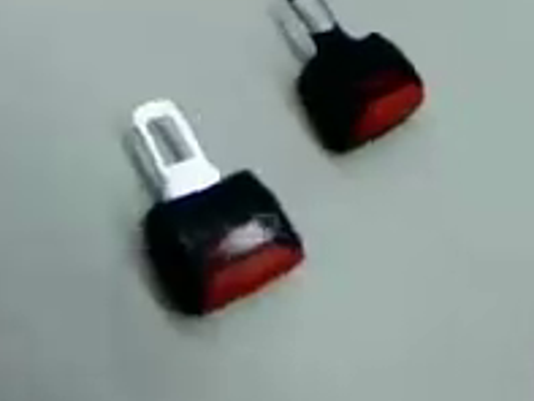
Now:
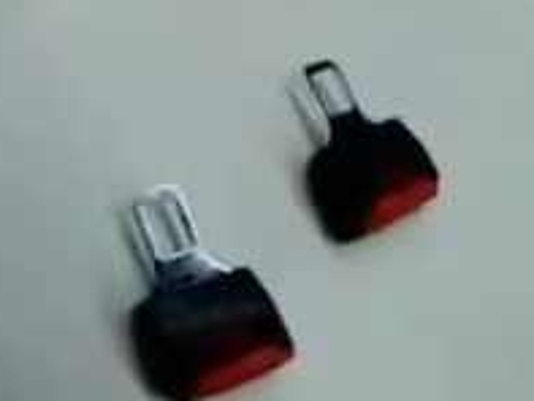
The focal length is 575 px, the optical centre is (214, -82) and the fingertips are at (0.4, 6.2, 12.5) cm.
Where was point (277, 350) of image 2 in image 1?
[286, 252]
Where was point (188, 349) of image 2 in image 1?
[199, 261]
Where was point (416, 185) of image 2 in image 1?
[402, 92]
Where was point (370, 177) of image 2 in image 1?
[357, 88]
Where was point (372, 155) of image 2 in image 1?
[358, 69]
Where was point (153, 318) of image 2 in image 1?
[163, 228]
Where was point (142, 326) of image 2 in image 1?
[153, 236]
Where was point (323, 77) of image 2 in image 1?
[304, 0]
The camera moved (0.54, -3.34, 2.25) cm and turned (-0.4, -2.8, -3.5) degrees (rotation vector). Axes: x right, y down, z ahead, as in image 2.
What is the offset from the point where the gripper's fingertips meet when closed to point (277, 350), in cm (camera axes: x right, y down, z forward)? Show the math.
Match in image 1: (286, 252)
Lens distortion: too large to triangulate
Depth by eye ≈ 16.3 cm
Right of the camera ≈ 2.3 cm
Down from the camera ≈ 15.6 cm
Offset = (right, down, depth) - fingertips = (2.3, 15.6, 16.3) - (0.4, 6.2, 12.5) = (1.9, 9.4, 3.8) cm
Between the fingers? no
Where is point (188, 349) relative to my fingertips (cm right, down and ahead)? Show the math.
Match in image 1: (199, 261)
Lens distortion: too large to triangulate
Depth by eye ≈ 15.6 cm
Right of the camera ≈ -0.9 cm
Down from the camera ≈ 14.8 cm
Offset = (right, down, depth) - fingertips = (-0.9, 14.8, 15.6) - (0.4, 6.2, 12.5) = (-1.3, 8.6, 3.1) cm
Between the fingers? no
